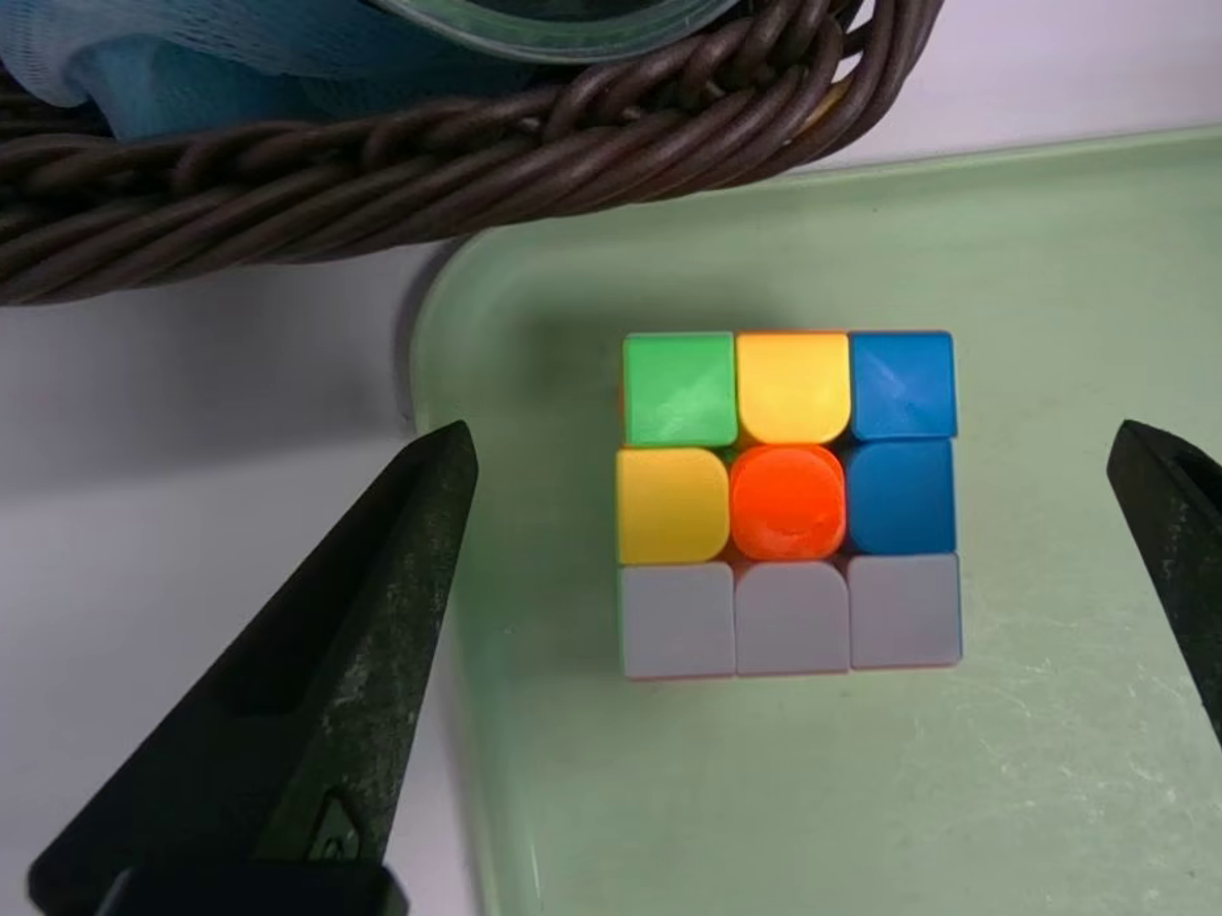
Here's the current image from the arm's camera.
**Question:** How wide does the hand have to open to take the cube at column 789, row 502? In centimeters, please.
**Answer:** 1.9cm.

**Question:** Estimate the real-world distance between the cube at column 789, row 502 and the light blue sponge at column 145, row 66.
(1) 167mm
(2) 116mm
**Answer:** (2) 116mm

